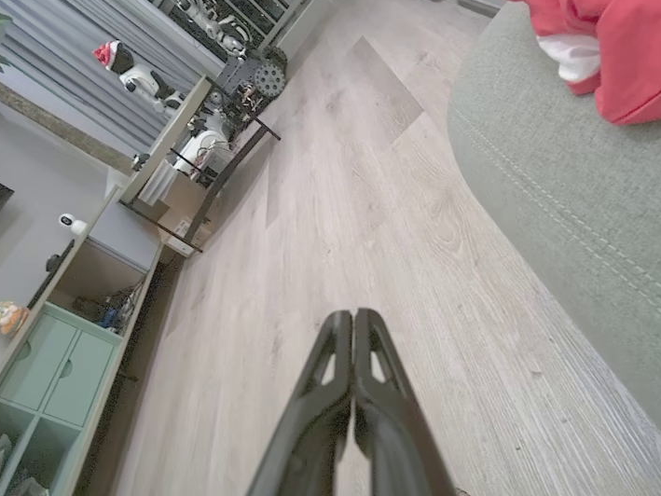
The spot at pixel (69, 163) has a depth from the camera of 2887 millimetres.
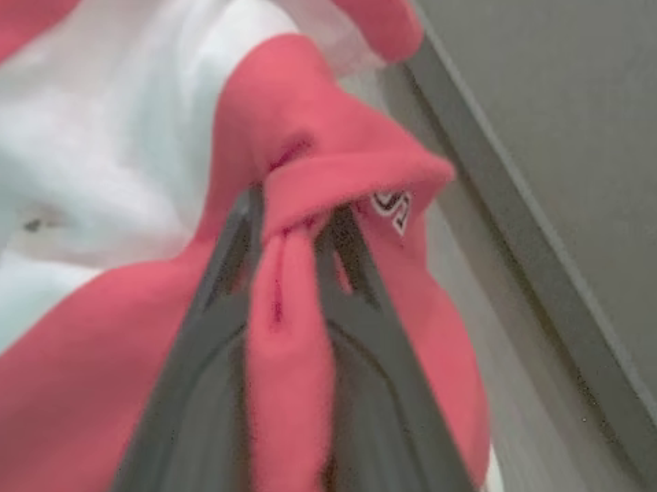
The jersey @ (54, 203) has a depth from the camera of 111 millimetres.
